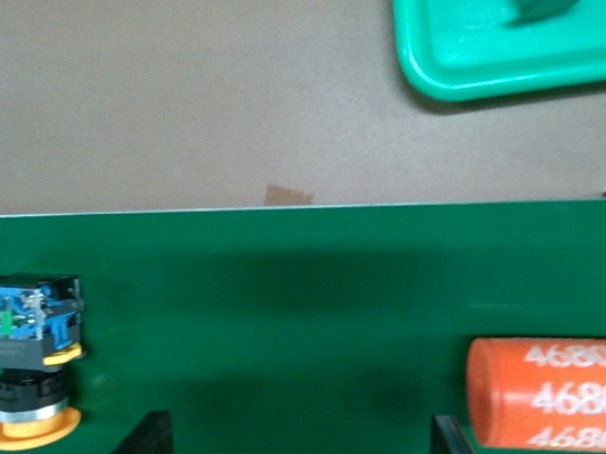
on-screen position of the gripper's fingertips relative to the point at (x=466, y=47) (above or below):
below
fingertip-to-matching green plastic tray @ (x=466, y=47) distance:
221 millimetres
